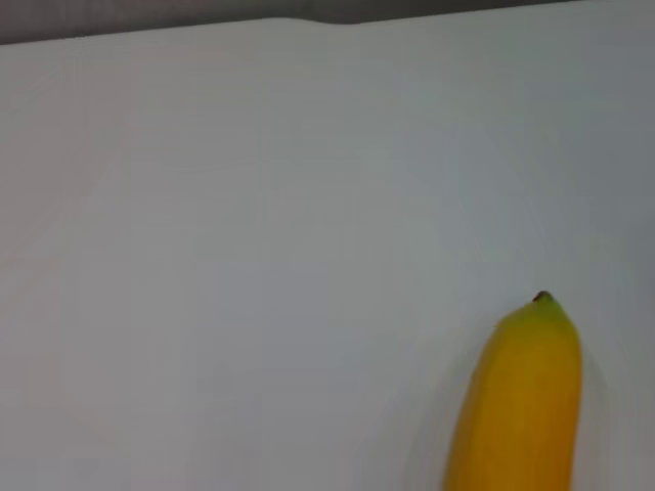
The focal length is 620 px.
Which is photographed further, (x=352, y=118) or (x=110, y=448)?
(x=352, y=118)

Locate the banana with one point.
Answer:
(522, 409)

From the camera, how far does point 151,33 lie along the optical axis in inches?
19.02

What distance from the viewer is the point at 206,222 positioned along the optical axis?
329 millimetres

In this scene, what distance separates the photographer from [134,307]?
0.942 ft

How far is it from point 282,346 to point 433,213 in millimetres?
114

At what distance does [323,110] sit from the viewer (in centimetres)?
40.4

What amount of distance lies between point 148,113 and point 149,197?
0.09m

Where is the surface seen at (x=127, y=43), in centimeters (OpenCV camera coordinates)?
(-14.5, -15.4, 47.3)

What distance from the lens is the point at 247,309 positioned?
0.931 feet

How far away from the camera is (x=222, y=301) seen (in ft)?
0.94

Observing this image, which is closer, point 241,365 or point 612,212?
point 241,365

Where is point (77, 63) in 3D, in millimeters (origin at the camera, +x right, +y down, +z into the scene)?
(-176, -134, 456)

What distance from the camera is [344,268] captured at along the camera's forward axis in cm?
30.0

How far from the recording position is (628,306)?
0.28m

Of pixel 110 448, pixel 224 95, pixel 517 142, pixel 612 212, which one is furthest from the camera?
pixel 224 95

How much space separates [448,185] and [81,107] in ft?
0.81

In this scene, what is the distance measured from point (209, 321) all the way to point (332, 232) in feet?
0.26
